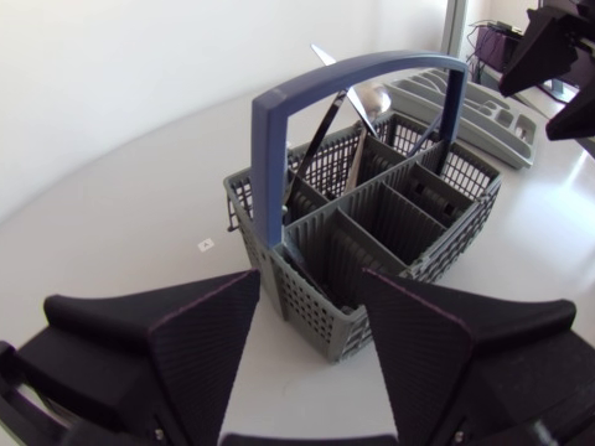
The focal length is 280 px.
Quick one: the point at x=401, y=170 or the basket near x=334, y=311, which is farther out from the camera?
The point at x=401, y=170.
